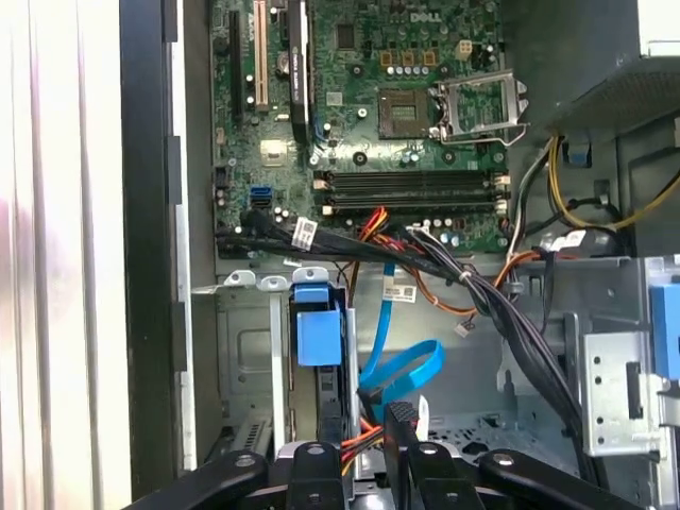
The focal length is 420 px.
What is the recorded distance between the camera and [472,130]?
1.130ft

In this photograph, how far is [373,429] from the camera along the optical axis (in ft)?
0.680

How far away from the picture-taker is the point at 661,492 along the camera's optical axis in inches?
8.37

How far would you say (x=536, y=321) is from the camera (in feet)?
0.997

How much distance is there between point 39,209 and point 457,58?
37.8 cm

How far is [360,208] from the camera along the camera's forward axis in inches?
12.80

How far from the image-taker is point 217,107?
0.347 m

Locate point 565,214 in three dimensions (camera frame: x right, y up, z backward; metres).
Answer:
(0.181, 0.036, -0.332)

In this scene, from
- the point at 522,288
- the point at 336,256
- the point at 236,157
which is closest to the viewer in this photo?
the point at 336,256

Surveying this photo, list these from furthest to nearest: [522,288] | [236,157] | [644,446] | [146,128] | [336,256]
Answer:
[236,157] → [522,288] → [336,256] → [644,446] → [146,128]

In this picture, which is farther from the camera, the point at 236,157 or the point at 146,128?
the point at 236,157

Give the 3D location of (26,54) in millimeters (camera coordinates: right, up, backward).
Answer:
(-264, 174, -354)

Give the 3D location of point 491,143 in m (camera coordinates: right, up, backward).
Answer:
(0.130, 0.098, -0.355)

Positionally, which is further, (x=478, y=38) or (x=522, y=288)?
(x=478, y=38)

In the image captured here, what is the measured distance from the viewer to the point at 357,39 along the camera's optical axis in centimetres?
35.6

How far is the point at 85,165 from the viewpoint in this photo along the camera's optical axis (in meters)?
0.356

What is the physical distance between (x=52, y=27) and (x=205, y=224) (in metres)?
0.230

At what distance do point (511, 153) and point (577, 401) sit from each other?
217 millimetres

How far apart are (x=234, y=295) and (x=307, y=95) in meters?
0.172

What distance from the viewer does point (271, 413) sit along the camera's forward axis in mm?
354

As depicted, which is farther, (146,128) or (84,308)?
(84,308)

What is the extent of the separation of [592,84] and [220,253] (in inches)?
11.18

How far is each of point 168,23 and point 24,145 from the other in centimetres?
24.7
